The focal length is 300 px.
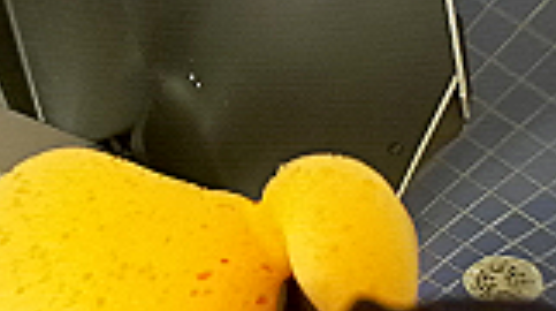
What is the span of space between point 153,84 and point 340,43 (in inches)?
6.10

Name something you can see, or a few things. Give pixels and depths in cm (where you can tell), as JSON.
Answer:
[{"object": "round drain", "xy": [502, 281], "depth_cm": 61.4}, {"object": "sponge", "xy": [164, 247]}, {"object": "dark blue tiled floor", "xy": [509, 122], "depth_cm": 48.5}]

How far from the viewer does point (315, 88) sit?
0.720ft

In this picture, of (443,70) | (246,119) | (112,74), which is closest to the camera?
(443,70)

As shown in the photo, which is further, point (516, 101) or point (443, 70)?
point (516, 101)

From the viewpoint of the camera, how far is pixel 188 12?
9.03 inches

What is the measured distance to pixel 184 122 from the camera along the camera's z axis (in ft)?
0.810

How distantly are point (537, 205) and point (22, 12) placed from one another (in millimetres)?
797

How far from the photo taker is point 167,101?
0.246 metres

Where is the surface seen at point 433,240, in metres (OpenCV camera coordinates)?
(0.309, 0.169, 0.608)

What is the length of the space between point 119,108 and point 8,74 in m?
0.138

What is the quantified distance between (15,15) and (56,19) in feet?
0.210

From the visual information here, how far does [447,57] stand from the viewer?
191mm

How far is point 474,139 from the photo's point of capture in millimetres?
508

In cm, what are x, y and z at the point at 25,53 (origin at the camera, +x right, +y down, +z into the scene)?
(-28.4, -11.5, 32.9)

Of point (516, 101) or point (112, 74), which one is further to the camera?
point (516, 101)

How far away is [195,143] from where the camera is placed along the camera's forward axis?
0.248m

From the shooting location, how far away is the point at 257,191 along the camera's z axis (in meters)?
0.254
